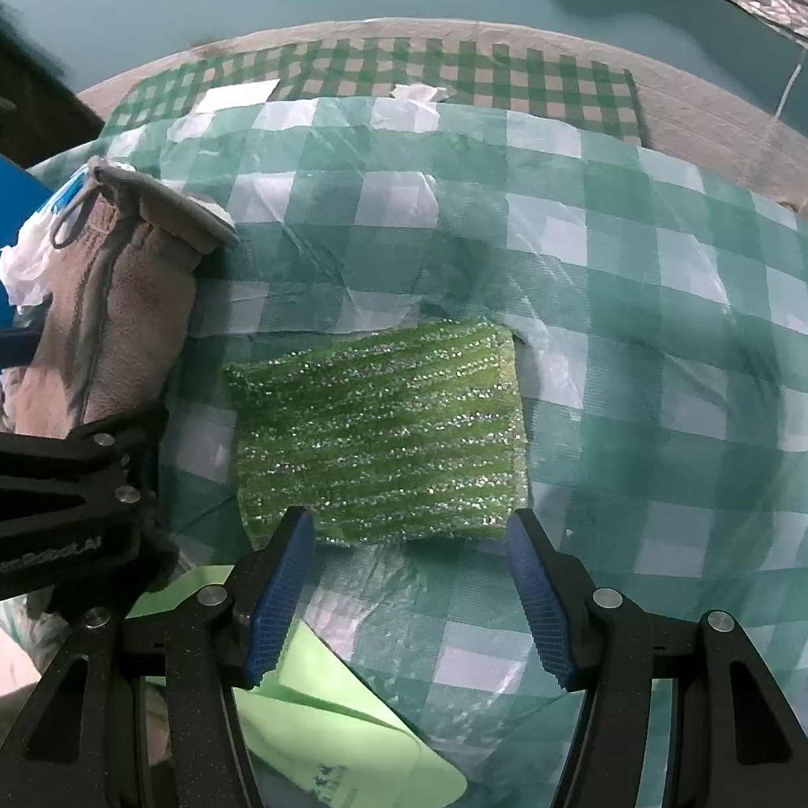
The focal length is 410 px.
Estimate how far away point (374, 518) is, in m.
0.139
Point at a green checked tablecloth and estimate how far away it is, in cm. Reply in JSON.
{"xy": [658, 317], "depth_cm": 14.4}
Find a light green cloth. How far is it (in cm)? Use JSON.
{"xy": [333, 737], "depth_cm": 13.9}
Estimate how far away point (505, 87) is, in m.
0.515
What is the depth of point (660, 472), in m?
0.139
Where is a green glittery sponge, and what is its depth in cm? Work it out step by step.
Position in the image: (379, 437)
Opposite edges: (369, 334), (386, 542)
Apparent size = √((386 − 369)² + (542 − 334)²) = 209 px
Real size ≈ 7.4 cm
Distance = focal length × real size ÷ apparent size = 410 × 7.4 ÷ 209 = 14.5 cm
